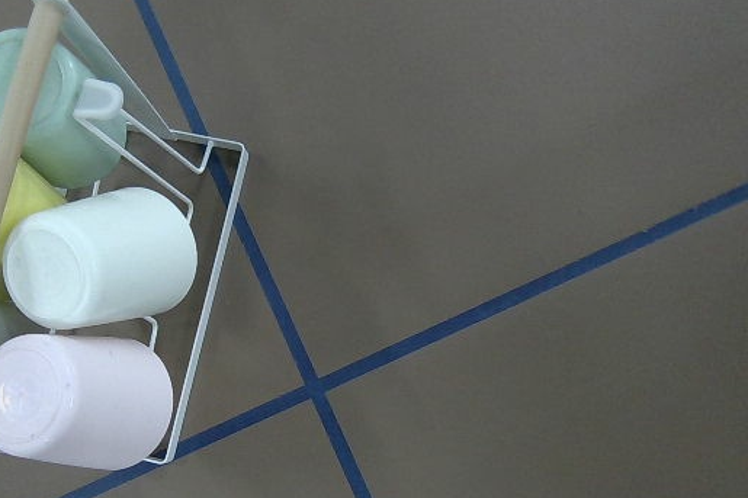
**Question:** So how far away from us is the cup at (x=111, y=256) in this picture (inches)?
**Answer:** approx. 12.9 in

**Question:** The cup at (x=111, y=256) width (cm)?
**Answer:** approx. 6.3 cm

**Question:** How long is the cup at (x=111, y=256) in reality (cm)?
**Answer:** approx. 10.1 cm

